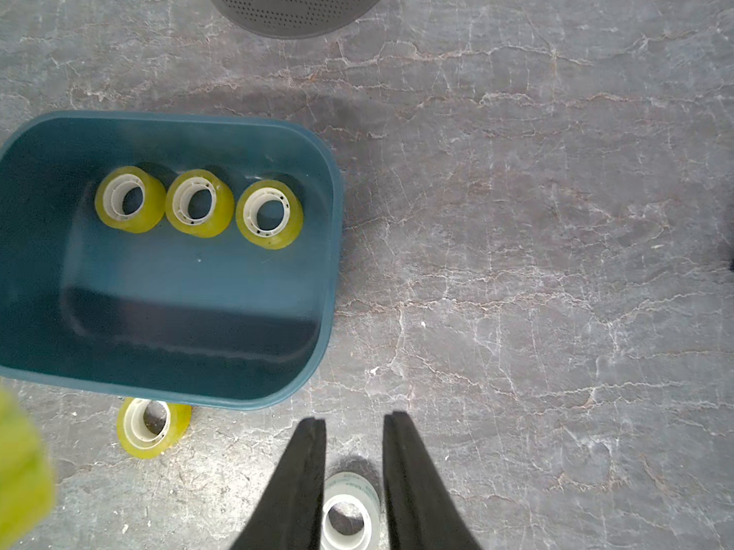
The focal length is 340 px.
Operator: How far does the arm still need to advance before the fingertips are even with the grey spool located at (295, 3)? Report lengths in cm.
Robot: 29.6 centimetres
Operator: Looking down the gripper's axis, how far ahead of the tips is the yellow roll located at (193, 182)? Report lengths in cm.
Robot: 19.9 centimetres
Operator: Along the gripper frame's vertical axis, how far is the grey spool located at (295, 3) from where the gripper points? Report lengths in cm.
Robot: Up: 13.3 centimetres
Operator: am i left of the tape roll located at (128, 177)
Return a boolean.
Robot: False
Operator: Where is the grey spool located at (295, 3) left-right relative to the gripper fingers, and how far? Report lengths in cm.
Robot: Left: 5.5 centimetres
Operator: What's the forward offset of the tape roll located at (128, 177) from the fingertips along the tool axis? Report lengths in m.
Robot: 0.207 metres
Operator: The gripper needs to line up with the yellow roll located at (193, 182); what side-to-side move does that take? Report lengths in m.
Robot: Left: 0.129 metres
